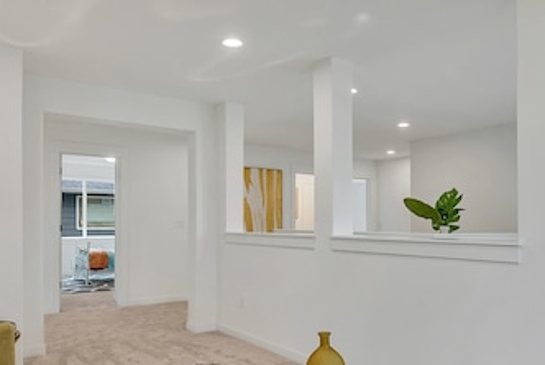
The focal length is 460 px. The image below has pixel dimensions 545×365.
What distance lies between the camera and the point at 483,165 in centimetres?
618

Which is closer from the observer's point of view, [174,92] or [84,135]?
[174,92]

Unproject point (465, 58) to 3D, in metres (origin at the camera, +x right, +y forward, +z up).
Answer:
(1.50, 3.67, 0.94)

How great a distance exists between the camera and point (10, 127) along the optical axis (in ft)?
11.3

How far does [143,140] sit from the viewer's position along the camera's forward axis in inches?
254

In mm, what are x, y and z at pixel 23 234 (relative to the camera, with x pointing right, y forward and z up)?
(-1991, 3714, -435)

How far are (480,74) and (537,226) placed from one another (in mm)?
2218

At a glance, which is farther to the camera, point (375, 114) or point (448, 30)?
point (375, 114)

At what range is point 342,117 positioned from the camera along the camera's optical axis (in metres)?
3.64

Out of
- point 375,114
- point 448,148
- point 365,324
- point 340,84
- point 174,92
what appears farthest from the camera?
point 448,148

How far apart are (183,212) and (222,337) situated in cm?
268

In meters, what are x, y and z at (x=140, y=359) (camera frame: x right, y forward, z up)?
(-1.10, 3.68, -1.48)

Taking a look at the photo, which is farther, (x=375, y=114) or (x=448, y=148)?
(x=448, y=148)

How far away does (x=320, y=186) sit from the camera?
11.8 ft

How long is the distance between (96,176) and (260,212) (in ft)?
16.2

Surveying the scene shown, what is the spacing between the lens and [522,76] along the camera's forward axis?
2.41 metres

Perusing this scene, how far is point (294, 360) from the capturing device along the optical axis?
3.65m

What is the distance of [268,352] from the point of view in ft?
12.8

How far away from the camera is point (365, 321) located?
10.1 feet

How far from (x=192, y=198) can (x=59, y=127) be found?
2.12m

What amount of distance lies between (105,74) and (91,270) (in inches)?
220

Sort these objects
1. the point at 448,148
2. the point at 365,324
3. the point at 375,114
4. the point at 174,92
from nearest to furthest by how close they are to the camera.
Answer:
the point at 365,324
the point at 174,92
the point at 375,114
the point at 448,148

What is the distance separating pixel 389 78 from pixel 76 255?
7067 mm
